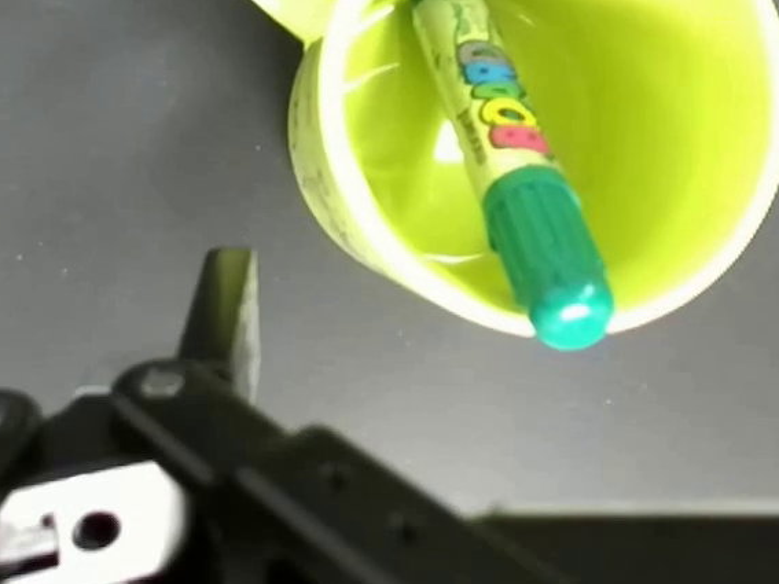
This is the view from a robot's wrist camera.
If a crop mistakenly cut the green cap located at column 537, row 230 out of the photo, which half was removed, right or left?
Right.
Turning the photo upside down by flipping it top to bottom, on which side would the yellow-green mug located at column 635, row 14 appear, right or left?
Right.
If this photo were cut into a left photo and a right photo, which one, right or left, would the yellow-green mug located at column 635, row 14 mostly fit into?
Right.
If this photo were flipped upside down, would the yellow-green mug located at column 635, row 14 appear above the green cap located at column 537, row 230?
No.
